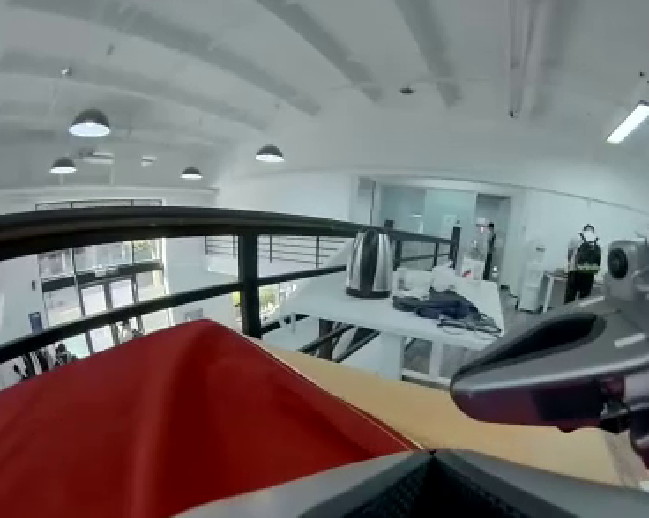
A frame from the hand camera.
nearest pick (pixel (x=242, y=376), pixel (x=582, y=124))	Pixel (x=242, y=376)
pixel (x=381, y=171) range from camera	5.45 m
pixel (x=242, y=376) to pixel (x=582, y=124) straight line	5.85 m
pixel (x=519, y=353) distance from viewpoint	0.12 m
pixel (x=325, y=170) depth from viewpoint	6.14 m
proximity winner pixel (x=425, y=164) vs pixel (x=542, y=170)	Pixel (x=542, y=170)
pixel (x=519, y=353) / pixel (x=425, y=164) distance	5.49 m
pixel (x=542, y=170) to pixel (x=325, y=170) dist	4.40 m
